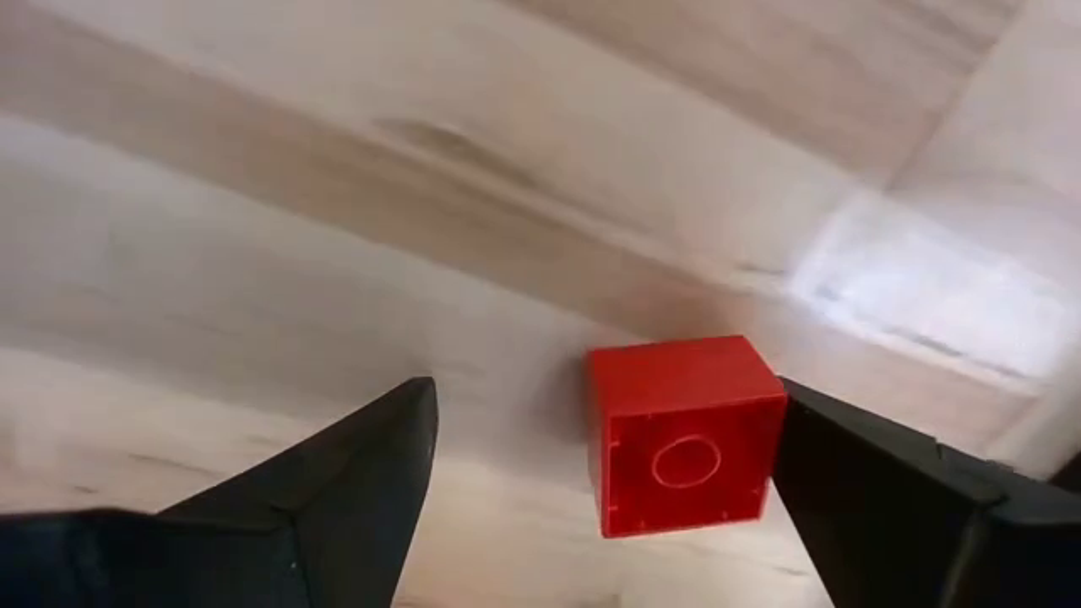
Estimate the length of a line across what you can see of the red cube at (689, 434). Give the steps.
Actual size ≈ 3.5 cm
Edges: (680, 341), (698, 526)
Size in pixels = √((698 − 680)² + (526 − 341)²) = 186 px
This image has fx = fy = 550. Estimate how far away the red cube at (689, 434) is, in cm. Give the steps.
Depth = focal length × actual size ÷ size in pixels = 550 × 3.5 ÷ 186 = 10.3 cm
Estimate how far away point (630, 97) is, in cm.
9.0
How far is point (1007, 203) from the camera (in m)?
0.109
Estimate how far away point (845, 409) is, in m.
0.088
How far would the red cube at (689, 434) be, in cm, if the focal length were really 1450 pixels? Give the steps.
Depth = focal length × actual size ÷ size in pixels = 1450 × 3.5 ÷ 186 = 27.3 cm
